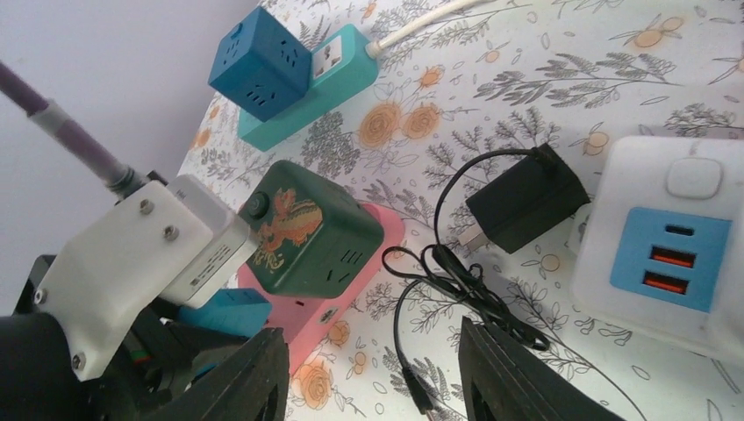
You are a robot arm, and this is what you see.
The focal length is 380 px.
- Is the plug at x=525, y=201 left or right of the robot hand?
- From what I can see, right.
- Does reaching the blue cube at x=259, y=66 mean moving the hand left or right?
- Left, as far as I can tell.
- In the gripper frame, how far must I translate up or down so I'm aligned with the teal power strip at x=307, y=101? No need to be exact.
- Just 2 centimetres up.
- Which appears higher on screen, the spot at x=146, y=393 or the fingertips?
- In the photo, the fingertips appear higher than the spot at x=146, y=393.
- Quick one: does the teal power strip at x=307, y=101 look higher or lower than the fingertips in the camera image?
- In the camera image, the teal power strip at x=307, y=101 appears higher than the fingertips.
